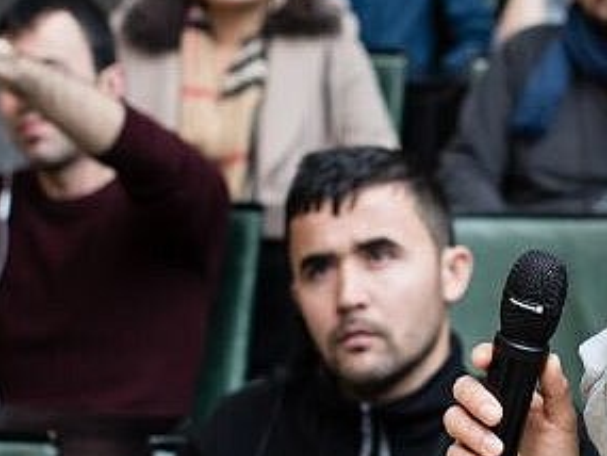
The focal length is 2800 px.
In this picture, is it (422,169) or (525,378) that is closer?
(525,378)

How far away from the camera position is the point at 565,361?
3.96 metres

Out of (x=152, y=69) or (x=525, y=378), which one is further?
(x=152, y=69)

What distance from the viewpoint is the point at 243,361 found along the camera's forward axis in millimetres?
4609

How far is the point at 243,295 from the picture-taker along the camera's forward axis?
181 inches

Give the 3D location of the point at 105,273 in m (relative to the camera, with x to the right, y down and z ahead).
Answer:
(-0.32, 0.07, 4.53)

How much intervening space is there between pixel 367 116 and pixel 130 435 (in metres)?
1.56

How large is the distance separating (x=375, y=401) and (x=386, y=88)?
248 centimetres

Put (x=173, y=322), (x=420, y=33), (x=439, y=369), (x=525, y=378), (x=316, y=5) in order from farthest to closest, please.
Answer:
(x=420, y=33) > (x=316, y=5) > (x=173, y=322) > (x=439, y=369) > (x=525, y=378)

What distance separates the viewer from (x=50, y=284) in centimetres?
454

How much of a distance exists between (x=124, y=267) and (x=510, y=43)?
3.82 feet

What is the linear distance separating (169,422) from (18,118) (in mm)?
681

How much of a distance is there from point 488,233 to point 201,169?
462 millimetres

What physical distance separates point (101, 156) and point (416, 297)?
37.6 inches

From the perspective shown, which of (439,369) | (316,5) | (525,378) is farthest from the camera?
(316,5)

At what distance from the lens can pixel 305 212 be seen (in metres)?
3.55

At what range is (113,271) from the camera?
4.52 meters

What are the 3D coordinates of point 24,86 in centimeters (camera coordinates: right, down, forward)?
(-42, -21, 416)

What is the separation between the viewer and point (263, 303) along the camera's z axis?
490cm

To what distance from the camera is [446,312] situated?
3497mm

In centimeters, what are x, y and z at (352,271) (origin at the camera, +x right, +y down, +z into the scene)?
(6, 5, 347)

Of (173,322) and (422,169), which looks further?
(173,322)

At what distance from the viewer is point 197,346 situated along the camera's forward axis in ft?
14.8
